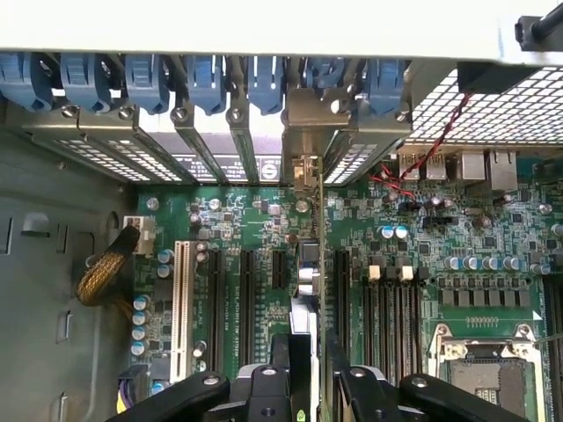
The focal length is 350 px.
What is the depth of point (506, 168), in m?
0.211
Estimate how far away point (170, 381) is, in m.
0.215
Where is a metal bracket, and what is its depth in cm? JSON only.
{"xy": [303, 171], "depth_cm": 18.2}
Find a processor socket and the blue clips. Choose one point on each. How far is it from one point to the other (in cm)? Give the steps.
Processor socket: pixel (479, 368), depth ~ 22.4 cm
Blue clips: pixel (264, 79), depth ~ 11.4 cm
Difference across the image ~ 19.9 cm
Depth difference = 22.4 - 11.4 = 11.0 cm
Distance = sqrt(difference across the image**2 + depth difference**2) = sqrt(19.9**2 + 11.0**2) = 22.7 cm
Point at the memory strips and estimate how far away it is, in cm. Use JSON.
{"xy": [396, 309], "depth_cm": 22.7}
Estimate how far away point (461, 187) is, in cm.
23.6
